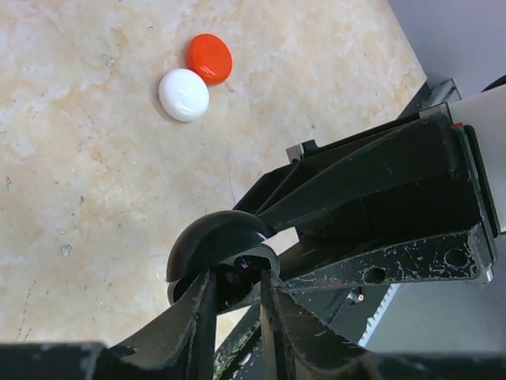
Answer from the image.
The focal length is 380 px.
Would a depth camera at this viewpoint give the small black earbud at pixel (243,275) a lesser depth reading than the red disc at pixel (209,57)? Yes.
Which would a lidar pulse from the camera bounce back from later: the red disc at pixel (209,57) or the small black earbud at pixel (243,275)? The red disc.
